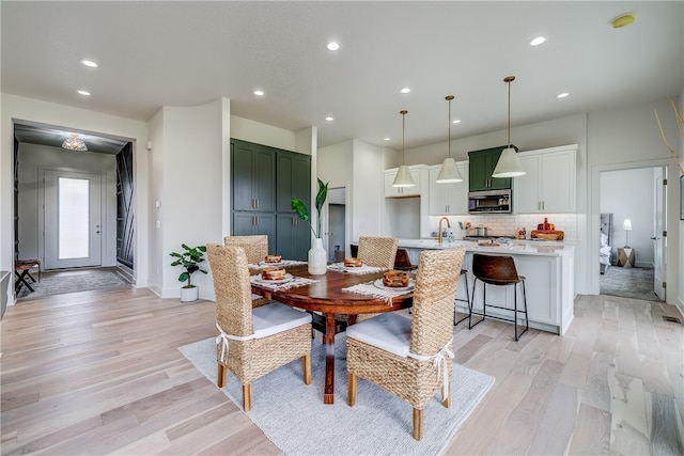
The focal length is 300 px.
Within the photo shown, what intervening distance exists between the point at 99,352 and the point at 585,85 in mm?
5887

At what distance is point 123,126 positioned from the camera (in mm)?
4793

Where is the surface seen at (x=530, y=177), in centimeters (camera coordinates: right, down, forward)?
(305, -81, 483)

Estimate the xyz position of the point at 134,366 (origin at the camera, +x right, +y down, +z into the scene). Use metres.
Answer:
(-1.63, 1.09, 2.35)

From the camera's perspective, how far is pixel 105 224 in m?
7.41

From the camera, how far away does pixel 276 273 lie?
207cm

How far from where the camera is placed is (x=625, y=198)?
7.34 m

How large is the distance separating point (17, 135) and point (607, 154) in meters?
10.3

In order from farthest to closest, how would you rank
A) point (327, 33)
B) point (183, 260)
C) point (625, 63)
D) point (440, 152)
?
point (440, 152) > point (183, 260) > point (625, 63) > point (327, 33)

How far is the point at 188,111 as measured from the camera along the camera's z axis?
4.43 m

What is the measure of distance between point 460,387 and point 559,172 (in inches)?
160

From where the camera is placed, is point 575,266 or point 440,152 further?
point 440,152

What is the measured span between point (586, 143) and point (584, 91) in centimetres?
118

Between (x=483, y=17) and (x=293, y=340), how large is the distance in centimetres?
290

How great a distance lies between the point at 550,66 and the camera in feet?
10.4

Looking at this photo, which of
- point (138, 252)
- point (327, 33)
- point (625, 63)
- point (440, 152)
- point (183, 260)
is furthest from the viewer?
point (440, 152)

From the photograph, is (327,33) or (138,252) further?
(138,252)

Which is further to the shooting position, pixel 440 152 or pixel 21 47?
pixel 440 152

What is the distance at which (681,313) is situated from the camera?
11.9 feet

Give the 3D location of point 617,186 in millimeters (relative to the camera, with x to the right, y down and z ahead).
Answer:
(6860, -1039, 7445)

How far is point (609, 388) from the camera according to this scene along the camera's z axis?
2.06 meters

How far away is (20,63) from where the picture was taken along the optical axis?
3.12 metres

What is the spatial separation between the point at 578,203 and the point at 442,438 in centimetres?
467
